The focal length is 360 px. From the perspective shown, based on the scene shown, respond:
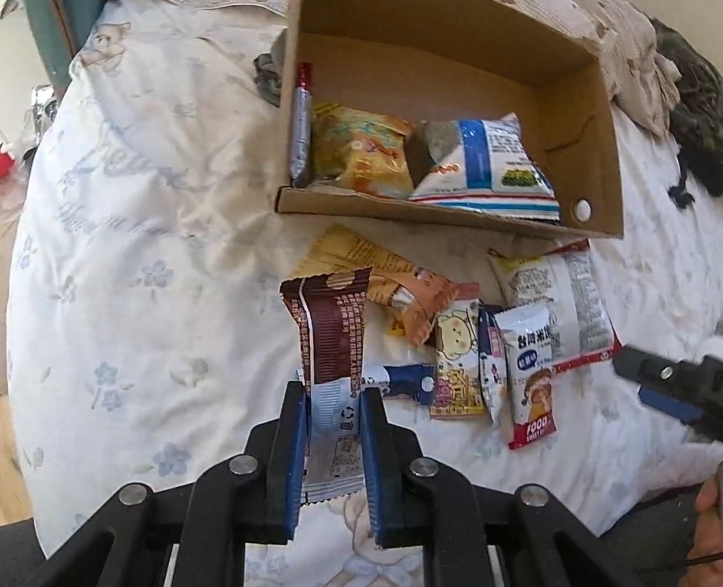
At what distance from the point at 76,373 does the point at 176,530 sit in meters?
0.190

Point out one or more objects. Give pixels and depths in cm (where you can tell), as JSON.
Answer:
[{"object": "yellow cartoon packet", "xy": [456, 369], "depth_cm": 23.2}, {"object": "cardboard box", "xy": [447, 216]}, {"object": "red-tipped silver stick", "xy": [301, 122]}, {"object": "orange wrapper", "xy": [424, 304], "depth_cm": 22.8}, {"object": "bed", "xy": [123, 281], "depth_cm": 20.9}, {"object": "yellow bag", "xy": [359, 148], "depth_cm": 23.3}]

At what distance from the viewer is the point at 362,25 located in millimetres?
253

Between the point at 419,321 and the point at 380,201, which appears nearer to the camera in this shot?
the point at 380,201

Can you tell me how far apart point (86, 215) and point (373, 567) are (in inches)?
12.79

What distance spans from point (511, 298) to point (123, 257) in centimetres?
28.6

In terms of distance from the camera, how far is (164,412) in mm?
188

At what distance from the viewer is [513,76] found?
31.2cm

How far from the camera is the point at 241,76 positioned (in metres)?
0.315

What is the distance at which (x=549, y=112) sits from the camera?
1.047 ft

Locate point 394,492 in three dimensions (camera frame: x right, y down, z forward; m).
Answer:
(0.008, 0.043, 0.070)

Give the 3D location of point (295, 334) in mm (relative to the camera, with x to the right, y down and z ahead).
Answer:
(-42, 26, 229)

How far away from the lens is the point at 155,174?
24.1 cm

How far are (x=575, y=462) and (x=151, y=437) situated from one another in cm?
31.6

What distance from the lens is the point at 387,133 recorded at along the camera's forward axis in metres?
0.247

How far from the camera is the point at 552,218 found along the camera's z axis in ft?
0.741

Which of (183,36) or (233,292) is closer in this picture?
(233,292)

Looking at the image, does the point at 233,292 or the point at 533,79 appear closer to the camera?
the point at 233,292
